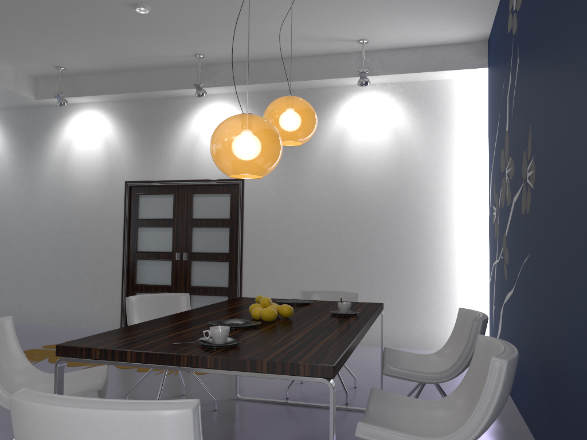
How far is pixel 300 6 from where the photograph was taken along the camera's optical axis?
16.1 feet

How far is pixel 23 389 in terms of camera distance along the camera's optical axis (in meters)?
1.35

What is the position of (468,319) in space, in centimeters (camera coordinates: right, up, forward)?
(110, -62, 319)

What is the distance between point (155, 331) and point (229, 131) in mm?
992

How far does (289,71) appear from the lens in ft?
20.5

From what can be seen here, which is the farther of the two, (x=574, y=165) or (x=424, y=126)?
(x=424, y=126)

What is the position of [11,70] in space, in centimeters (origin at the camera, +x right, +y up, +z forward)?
(-375, 199, 677)

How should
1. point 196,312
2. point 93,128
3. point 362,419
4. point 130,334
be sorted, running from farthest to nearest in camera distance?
point 93,128 → point 196,312 → point 130,334 → point 362,419

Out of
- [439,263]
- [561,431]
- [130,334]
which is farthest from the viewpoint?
[439,263]

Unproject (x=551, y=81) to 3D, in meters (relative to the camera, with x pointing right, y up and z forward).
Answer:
(1.41, 0.76, 2.77)

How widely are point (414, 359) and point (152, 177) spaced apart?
4.82 metres

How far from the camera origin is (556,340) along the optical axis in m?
2.65

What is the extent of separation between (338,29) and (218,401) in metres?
3.89

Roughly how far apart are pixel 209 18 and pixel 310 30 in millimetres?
1074

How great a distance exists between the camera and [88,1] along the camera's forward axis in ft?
16.0

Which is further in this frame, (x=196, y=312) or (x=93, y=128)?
(x=93, y=128)

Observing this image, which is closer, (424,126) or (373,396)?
(373,396)

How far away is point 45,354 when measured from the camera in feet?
17.6

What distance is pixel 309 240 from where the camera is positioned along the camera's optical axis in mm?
6371

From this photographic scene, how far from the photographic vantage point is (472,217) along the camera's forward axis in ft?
19.3

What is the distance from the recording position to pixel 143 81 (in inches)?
266

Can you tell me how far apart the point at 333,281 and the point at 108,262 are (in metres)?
3.18

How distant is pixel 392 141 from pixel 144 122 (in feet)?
11.2
